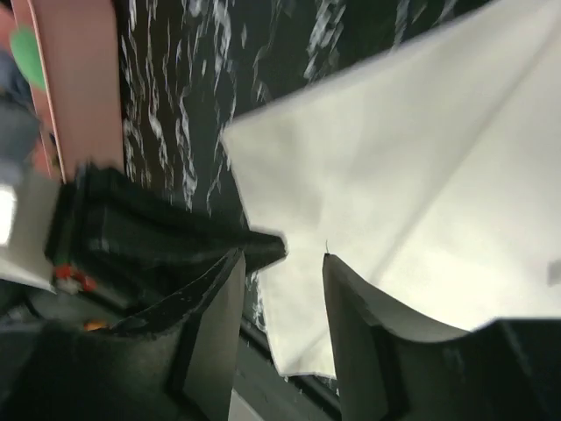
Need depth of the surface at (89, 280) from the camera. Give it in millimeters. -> 164 millimeters.
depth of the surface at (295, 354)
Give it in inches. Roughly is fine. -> 14 inches.
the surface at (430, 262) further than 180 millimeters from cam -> Yes.
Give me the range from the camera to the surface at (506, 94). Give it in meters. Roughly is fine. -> 0.16 meters.
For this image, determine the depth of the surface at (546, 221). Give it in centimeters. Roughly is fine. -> 17 centimeters.
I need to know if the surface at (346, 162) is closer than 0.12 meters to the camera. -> No.
